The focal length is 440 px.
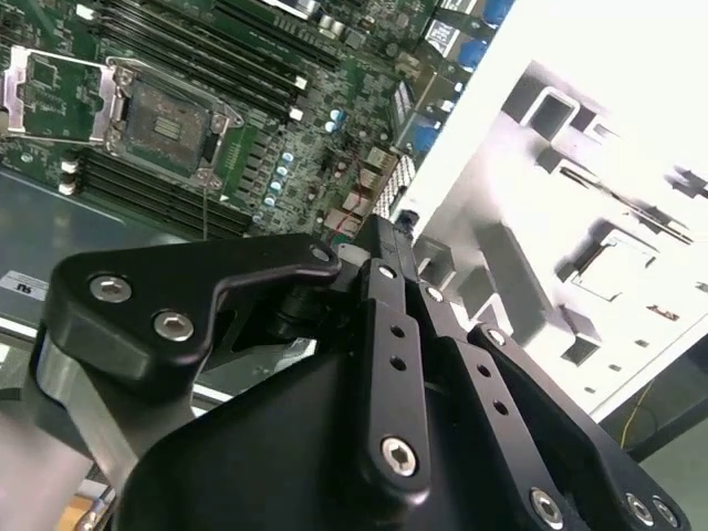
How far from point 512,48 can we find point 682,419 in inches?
81.14

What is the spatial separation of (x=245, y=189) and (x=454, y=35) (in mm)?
193

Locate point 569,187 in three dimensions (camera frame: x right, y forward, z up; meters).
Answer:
(0.180, 0.361, 0.062)

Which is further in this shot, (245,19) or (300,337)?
(245,19)

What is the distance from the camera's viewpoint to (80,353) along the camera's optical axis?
6.9cm

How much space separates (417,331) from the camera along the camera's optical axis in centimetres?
9.9

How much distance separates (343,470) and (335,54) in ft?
0.971

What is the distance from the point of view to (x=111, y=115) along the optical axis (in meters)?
0.323

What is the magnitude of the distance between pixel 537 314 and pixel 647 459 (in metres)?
2.059

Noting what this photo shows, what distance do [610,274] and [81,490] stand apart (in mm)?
586

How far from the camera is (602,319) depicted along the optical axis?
435 mm

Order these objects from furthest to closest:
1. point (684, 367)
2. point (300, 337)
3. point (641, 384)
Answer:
point (684, 367) > point (641, 384) > point (300, 337)

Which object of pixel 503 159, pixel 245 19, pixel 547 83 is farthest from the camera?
pixel 503 159

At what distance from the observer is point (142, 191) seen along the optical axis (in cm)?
36.1

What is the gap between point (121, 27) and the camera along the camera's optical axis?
295mm

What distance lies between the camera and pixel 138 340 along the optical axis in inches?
2.59

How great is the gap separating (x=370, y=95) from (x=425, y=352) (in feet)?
0.830

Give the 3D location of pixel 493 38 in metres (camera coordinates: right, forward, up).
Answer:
(0.052, 0.161, 0.083)

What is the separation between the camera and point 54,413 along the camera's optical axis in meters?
0.079

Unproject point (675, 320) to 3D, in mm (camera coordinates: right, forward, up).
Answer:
(326, 437, -59)

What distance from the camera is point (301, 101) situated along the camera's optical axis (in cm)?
30.3

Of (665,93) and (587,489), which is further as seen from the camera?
(665,93)

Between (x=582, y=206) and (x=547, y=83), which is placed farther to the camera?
(x=582, y=206)
